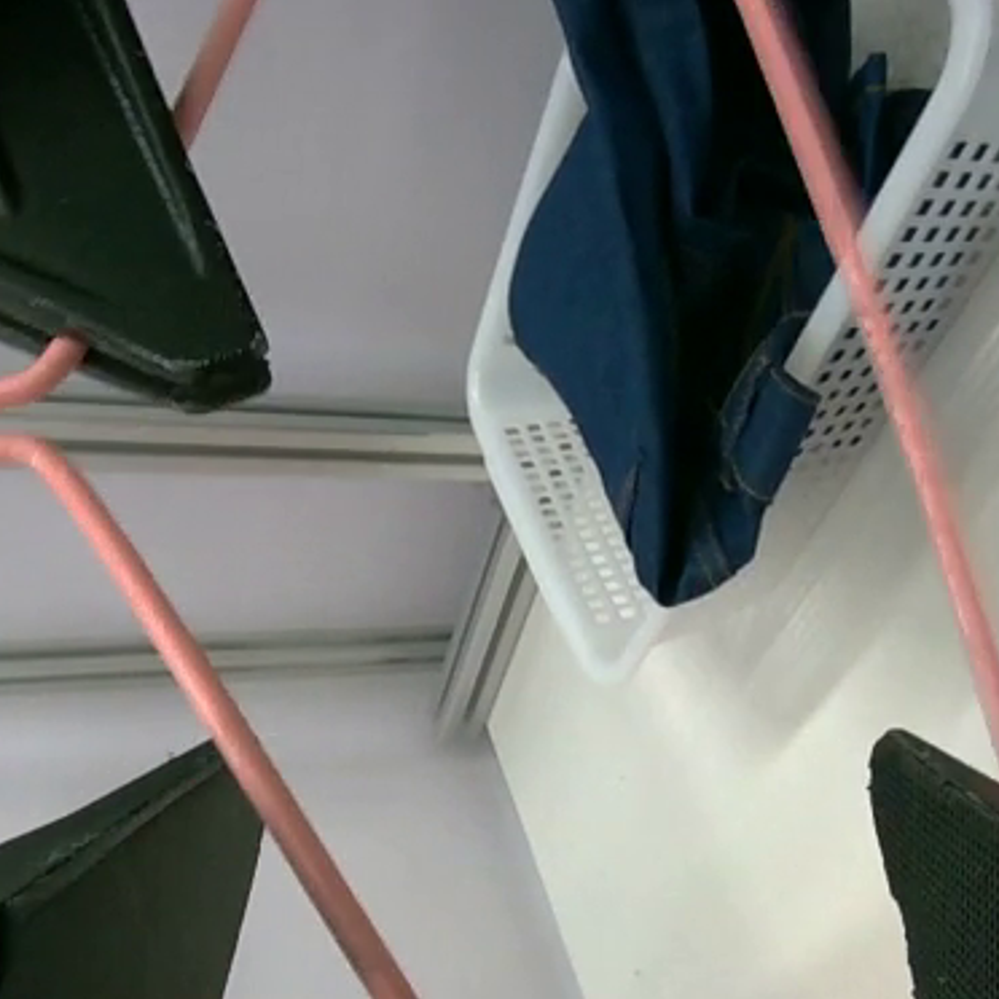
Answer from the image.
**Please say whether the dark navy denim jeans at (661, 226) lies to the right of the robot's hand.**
Yep

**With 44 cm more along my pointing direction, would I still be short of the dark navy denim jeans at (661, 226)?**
Nope

